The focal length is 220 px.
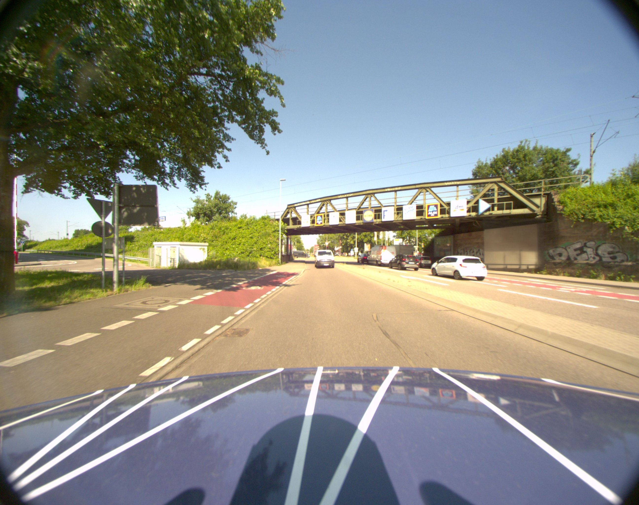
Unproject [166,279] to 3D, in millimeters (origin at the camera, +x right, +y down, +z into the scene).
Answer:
(-8558, 1361, 12437)

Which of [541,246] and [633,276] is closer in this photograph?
[633,276]

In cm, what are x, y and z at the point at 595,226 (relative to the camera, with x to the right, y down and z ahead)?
(1762, -179, 1438)

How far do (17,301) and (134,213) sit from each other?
3.84 meters

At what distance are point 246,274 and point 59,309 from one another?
1032cm

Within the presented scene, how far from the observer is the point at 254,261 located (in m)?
20.4

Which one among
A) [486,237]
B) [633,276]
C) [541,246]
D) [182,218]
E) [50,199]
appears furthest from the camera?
[182,218]

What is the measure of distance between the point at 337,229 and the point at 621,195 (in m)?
24.0

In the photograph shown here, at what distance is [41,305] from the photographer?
6.55m

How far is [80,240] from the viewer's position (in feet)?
242

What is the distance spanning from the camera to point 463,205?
2077 centimetres

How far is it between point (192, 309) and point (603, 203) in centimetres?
2397

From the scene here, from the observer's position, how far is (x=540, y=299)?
325 inches

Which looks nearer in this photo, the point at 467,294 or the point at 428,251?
the point at 467,294

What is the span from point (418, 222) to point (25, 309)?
2839 centimetres

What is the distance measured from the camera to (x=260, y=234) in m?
29.2

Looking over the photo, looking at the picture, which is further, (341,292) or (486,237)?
(486,237)

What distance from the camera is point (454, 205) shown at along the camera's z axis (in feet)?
69.4

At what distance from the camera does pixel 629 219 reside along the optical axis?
13.2m

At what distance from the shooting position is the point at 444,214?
76.3 ft

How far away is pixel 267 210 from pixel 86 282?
994 inches

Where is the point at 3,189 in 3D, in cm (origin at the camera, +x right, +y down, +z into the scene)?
(-874, -181, 618)

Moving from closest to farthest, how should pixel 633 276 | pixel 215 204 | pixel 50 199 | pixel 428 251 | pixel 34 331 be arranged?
pixel 34 331
pixel 50 199
pixel 633 276
pixel 428 251
pixel 215 204
